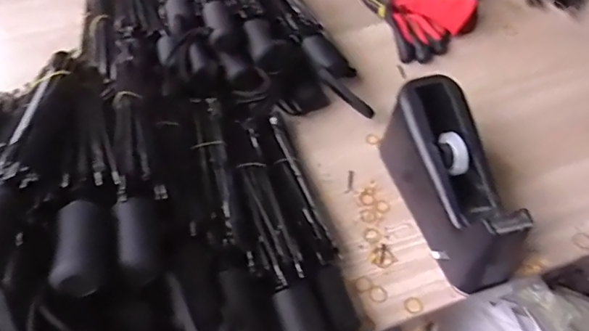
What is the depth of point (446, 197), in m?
0.441
